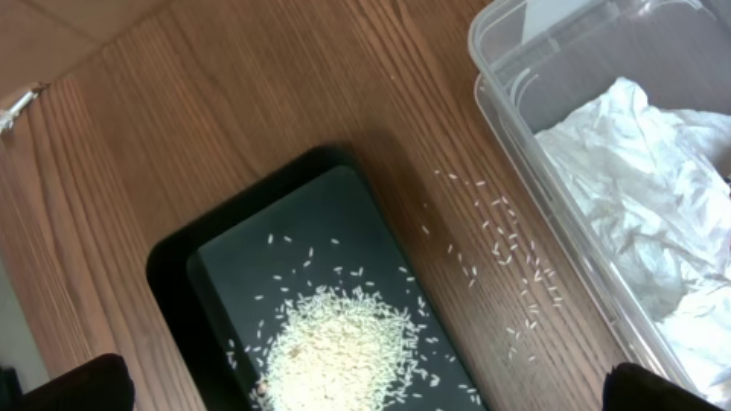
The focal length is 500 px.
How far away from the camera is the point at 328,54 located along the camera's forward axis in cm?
40.3

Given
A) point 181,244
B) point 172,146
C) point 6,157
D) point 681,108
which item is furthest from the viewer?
point 6,157

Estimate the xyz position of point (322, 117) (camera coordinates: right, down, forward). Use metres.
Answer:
(-0.035, -0.071, 0.401)

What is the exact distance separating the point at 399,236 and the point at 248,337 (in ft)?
0.483

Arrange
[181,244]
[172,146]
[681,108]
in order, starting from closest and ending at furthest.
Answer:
1. [681,108]
2. [181,244]
3. [172,146]

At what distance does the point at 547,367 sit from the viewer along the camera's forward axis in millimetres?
352

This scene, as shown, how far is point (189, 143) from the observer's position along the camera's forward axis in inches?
16.77

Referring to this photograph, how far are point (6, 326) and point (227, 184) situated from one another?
1.569 meters

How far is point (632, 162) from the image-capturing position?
0.308 meters

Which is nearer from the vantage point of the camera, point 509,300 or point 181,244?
point 509,300

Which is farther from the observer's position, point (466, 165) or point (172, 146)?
point (172, 146)

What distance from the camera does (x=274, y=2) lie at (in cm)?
41.7

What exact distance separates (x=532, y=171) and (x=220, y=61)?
27.3 centimetres

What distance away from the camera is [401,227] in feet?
1.252

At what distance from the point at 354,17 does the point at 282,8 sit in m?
0.063

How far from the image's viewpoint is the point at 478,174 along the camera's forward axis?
37.1 cm

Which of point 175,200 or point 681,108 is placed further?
point 175,200

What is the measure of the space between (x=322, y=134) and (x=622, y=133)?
0.218 metres

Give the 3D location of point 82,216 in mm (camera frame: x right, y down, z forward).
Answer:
(-254, 10, 445)

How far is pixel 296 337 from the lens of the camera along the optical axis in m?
0.391

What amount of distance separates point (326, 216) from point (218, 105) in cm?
13.7

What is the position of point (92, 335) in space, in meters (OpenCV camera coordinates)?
(-0.241, 0.115, 0.436)

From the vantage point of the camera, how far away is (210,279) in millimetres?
410
